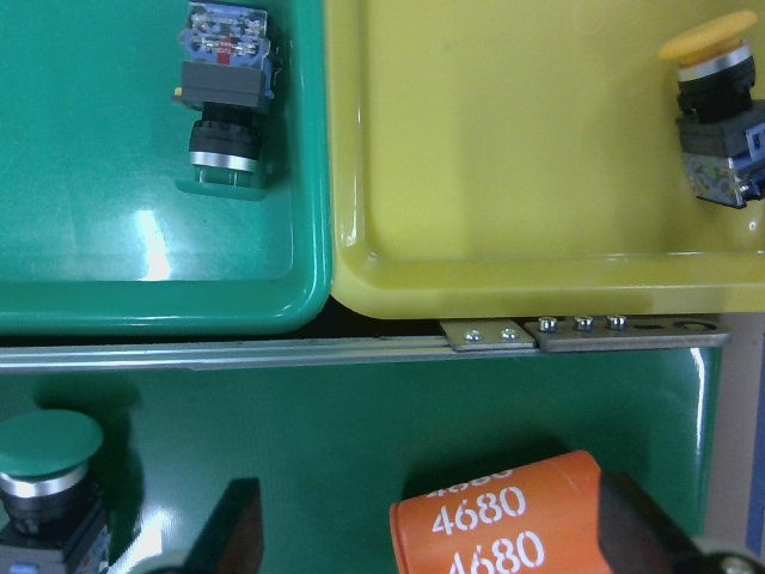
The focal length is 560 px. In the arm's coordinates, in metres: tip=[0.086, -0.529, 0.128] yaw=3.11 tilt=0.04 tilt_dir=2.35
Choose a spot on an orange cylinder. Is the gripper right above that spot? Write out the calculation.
Orange cylinder: pixel (527, 519)
Where the gripper would land: (410, 411)
Offset right in the picture ≈ 0.044 m
Offset up in the picture ≈ -0.043 m
Picture right, in the arm's axes = (cos(yaw), sin(yaw)) = (cos(3.11), sin(3.11)) = (-1.000, 0.032)
Picture up, in the arm's axes = (-sin(yaw), cos(yaw)) = (-0.032, -1.000)
Move = offset right × picture right + offset up × picture up = 0.044 × (-1.000, 0.032) + (-0.043) × (-0.032, -1.000) = (-0.043, 0.044) m
Goal = tip + move = (0.086, -0.529) + (-0.043, 0.044) = (0.043, -0.485) m
Length of the move = √((-0.043)² + 0.044²) = 0.062 m
Lined up (within 0.02 m)? 0.062 ≥ 0.02, so no
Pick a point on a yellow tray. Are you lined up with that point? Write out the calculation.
Yellow tray: pixel (508, 176)
Where the gripper would land: (410, 411)
Offset right in the picture ≈ 0.054 m
Offset up in the picture ≈ 0.094 m
Picture right, in the arm's axes = (cos(yaw), sin(yaw)) = (cos(3.11), sin(3.11)) = (-1.000, 0.032)
Picture up, in the arm's axes = (-sin(yaw), cos(yaw)) = (-0.032, -1.000)
Move = offset right × picture right + offset up × picture up = 0.054 × (-1.000, 0.032) + 0.094 × (-0.032, -1.000) = (-0.057, -0.092) m
Goal = tip + move = (0.086, -0.529) + (-0.057, -0.092) = (0.029, -0.621) m
Length of the move = √((-0.057)² + (-0.092)²) = 0.108 m
Lined up (within 0.02 m)? 0.108 ≥ 0.02, so no
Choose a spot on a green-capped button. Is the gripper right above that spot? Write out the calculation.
Green-capped button: pixel (43, 443)
Where the gripper would land: (410, 411)
Offset right in the picture ≈ -0.145 m
Offset up in the picture ≈ -0.008 m
Picture right, in the arm's axes = (cos(yaw), sin(yaw)) = (cos(3.11), sin(3.11)) = (-1.000, 0.032)
Picture up, in the arm's axes = (-sin(yaw), cos(yaw)) = (-0.032, -1.000)
Move = offset right × picture right + offset up × picture up = -0.145 × (-1.000, 0.032) + (-0.008) × (-0.032, -1.000) = (0.145, 0.003) m
Goal = tip + move = (0.086, -0.529) + (0.145, 0.003) = (0.231, -0.526) m
Length of the move = √(0.145² + 0.003²) = 0.145 m
Lined up (within 0.02 m)? 0.145 ≥ 0.02, so no
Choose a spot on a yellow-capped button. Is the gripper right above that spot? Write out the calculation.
Yellow-capped button: pixel (713, 38)
Where the gripper would land: (410, 411)
Offset right in the picture ≈ 0.128 m
Offset up in the picture ≈ 0.145 m
Picture right, in the arm's axes = (cos(yaw), sin(yaw)) = (cos(3.11), sin(3.11)) = (-1.000, 0.032)
Picture up, in the arm's axes = (-sin(yaw), cos(yaw)) = (-0.032, -1.000)
Move = offset right × picture right + offset up × picture up = 0.128 × (-1.000, 0.032) + 0.145 × (-0.032, -1.000) = (-0.133, -0.141) m
Goal = tip + move = (0.086, -0.529) + (-0.133, -0.141) = (-0.047, -0.670) m
Length of the move = √((-0.133)² + (-0.141)²) = 0.194 m
Lined up (within 0.02 m)? 0.194 ≥ 0.02, so no
